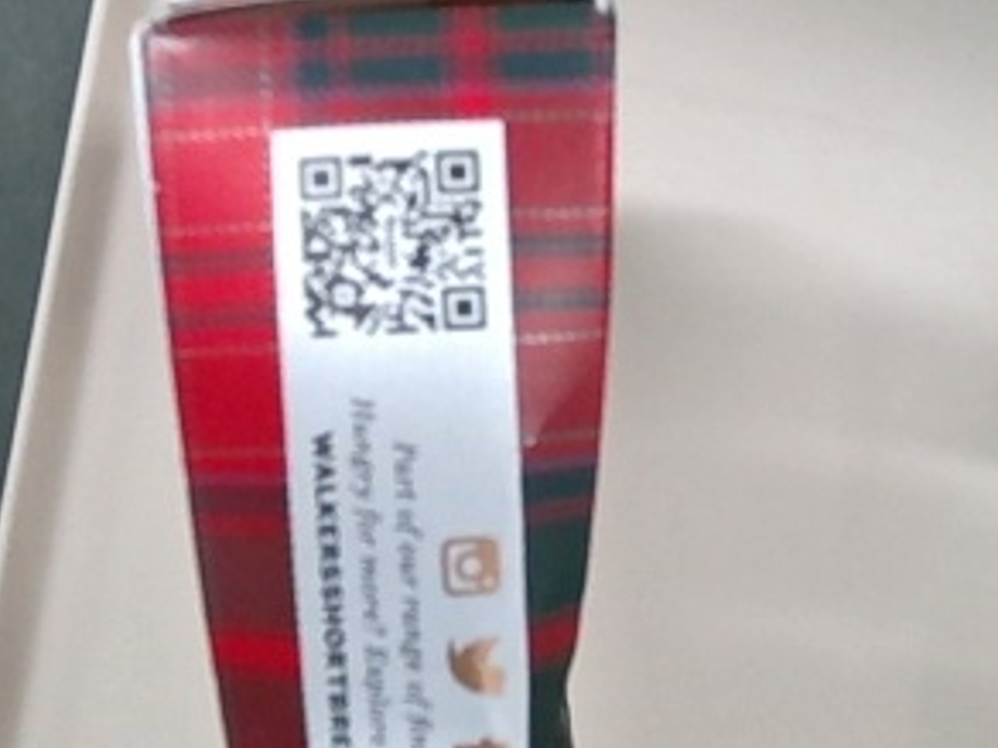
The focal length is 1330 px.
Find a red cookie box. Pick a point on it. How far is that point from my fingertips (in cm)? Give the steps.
Where the fingertips would meet: at (403, 708), depth ≈ 16.3 cm
Red cookie box: at (394, 476), depth ≈ 10.9 cm
Forward = object depth − fingertip depth = 10.9 − 16.3 = -5.4 cm
Right of the fingertips ≈ 0.3 cm
Down from the fingertips ≈ -3.7 cm
Total distance = √(forward² + right² + down²) = √((-5.4)² + 0.3² + (-3.7)²) = 6.6 cm
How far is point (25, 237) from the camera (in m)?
0.293
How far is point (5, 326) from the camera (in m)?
0.294
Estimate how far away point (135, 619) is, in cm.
29.7
